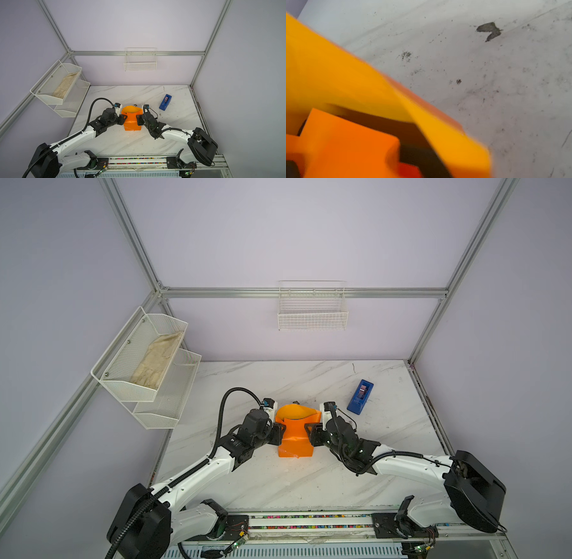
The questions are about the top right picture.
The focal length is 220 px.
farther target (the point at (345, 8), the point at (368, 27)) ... the point at (345, 8)
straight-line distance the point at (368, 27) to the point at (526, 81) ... 11 inches
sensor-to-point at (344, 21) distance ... 18 inches
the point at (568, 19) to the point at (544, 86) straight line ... 3 inches
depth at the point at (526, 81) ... 9 inches
